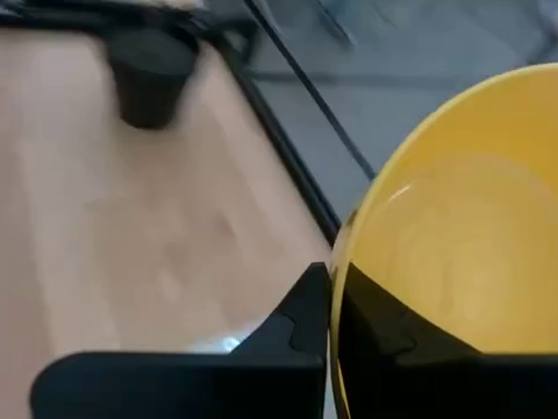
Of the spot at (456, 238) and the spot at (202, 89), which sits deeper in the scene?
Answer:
Probably the spot at (202, 89).
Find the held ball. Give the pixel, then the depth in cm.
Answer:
I can't see the held ball here.
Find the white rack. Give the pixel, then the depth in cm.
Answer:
The camera can't see the white rack from here.
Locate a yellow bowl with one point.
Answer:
(485, 233)
